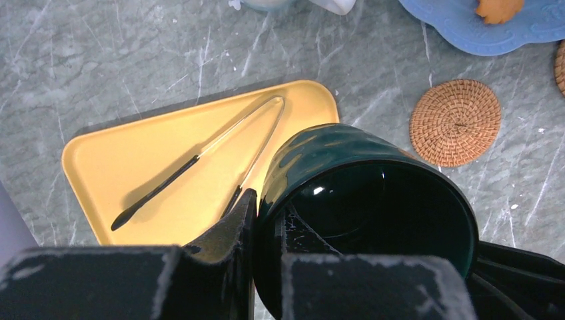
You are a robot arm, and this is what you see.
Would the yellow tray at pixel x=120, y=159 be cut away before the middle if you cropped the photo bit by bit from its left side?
yes
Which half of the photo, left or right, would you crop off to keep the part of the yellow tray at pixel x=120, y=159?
right
